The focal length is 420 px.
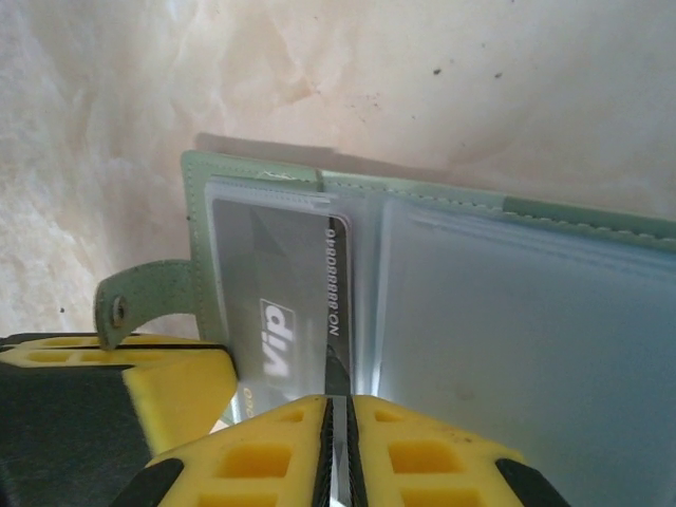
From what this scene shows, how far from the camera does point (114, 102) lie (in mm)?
169

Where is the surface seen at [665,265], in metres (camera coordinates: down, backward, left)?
(0.001, -0.065, -0.052)

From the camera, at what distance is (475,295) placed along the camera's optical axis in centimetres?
8.5

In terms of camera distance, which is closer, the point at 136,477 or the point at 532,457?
the point at 136,477

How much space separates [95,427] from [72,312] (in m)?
0.194

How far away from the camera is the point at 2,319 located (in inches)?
16.05

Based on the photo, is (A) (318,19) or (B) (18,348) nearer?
(A) (318,19)

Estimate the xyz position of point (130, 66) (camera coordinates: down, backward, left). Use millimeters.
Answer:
(-72, -155, 78)

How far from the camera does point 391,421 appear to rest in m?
0.076

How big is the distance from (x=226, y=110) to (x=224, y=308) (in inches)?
2.52

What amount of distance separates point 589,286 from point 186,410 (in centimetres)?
10.8

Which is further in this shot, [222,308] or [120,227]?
[120,227]

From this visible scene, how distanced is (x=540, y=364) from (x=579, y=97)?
0.049 meters

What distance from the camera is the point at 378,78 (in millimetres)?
91

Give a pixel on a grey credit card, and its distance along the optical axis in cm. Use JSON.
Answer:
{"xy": [280, 286], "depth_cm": 11.9}

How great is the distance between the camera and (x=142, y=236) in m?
0.179

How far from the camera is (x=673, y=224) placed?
0.064 meters

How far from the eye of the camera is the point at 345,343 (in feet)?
0.355
